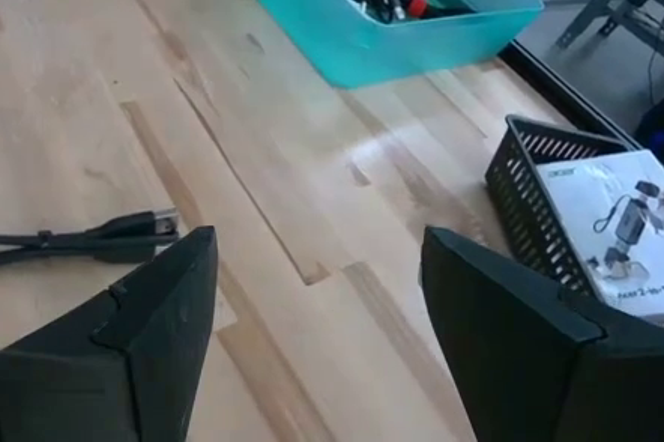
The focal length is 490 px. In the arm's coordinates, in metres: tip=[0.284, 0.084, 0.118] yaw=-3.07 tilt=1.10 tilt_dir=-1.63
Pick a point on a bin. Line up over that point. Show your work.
Bin: pixel (406, 44)
Going straight down, the gripper lands at: (224, 420)
Error right in the image ≈ 0.115 m
Error up in the image ≈ 0.269 m
Image right, in the arm's axes = (cos(yaw), sin(yaw)) = (cos(-3.07), sin(-3.07)) = (-0.997, -0.072)
Image up, in the arm's axes = (-sin(yaw), cos(yaw)) = (0.072, -0.997)
Move = error right × image right + error up × image up = 0.115 × (-0.997, -0.072) + 0.269 × (0.072, -0.997) = (-0.095, -0.276) m
Goal = tip + move = (0.284, 0.084) + (-0.095, -0.276) = (0.189, -0.192) m
Length of the move = √((-0.095)² + (-0.276)²) = 0.292 m
Lined up to begin with (within 0.02 m)? 0.292 ≥ 0.02, so no
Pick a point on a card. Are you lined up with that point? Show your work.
Card: pixel (646, 239)
Going straight down, the gripper lands at: (224, 420)
Error right in the image ≈ 0.244 m
Error up in the image ≈ 0.109 m
Image right, in the arm's axes = (cos(yaw), sin(yaw)) = (cos(-3.07), sin(-3.07)) = (-0.997, -0.072)
Image up, in the arm's axes = (-sin(yaw), cos(yaw)) = (0.072, -0.997)
Move = error right × image right + error up × image up = 0.244 × (-0.997, -0.072) + 0.109 × (0.072, -0.997) = (-0.235, -0.126) m
Goal = tip + move = (0.284, 0.084) + (-0.235, -0.126) = (0.049, -0.042) m
Length of the move = √((-0.235)² + (-0.126)²) = 0.267 m
Lined up (within 0.02 m)? 0.267 ≥ 0.02, so no
